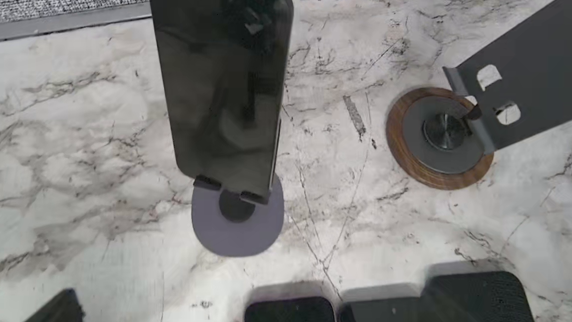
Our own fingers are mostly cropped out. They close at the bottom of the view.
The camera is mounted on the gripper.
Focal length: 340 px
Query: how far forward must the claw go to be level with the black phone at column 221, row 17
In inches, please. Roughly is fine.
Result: 4 in
